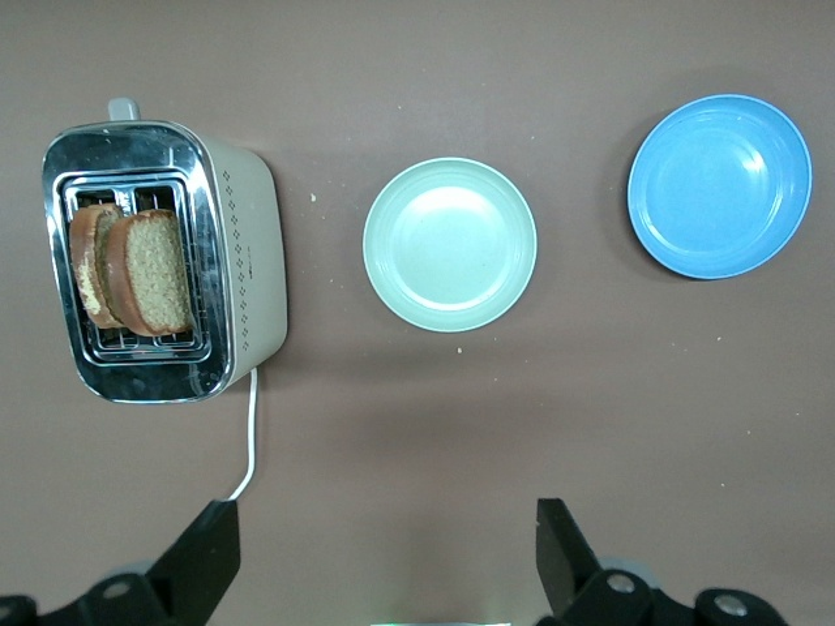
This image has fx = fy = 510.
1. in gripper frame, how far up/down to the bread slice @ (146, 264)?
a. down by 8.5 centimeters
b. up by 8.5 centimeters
b.
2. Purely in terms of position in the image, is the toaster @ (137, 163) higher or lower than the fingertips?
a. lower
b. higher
b.
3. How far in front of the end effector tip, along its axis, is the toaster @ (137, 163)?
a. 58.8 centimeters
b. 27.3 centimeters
b.
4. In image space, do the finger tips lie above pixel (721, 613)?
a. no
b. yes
b.
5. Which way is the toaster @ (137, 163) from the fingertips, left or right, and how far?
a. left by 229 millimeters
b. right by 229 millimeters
a.
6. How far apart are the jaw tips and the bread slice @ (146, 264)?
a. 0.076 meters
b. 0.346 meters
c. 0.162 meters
b.
